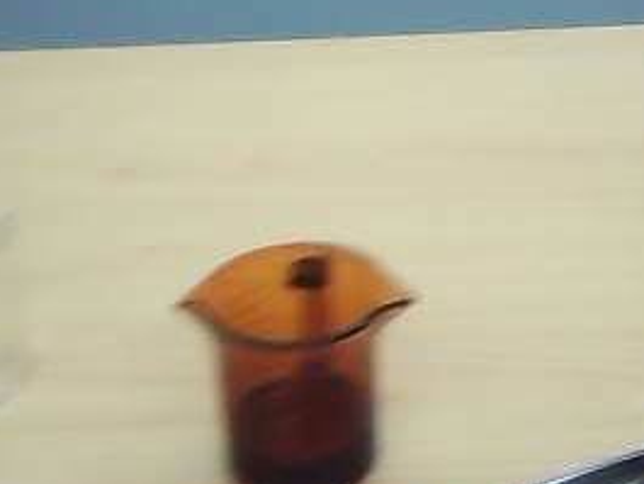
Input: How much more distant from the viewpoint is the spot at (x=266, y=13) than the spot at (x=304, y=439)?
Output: 152.1 cm
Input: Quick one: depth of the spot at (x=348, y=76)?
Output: 66.2 cm
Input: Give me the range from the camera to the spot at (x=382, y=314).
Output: 32.6 cm
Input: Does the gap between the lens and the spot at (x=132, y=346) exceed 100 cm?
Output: No
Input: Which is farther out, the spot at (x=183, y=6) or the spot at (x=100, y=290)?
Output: The spot at (x=183, y=6)
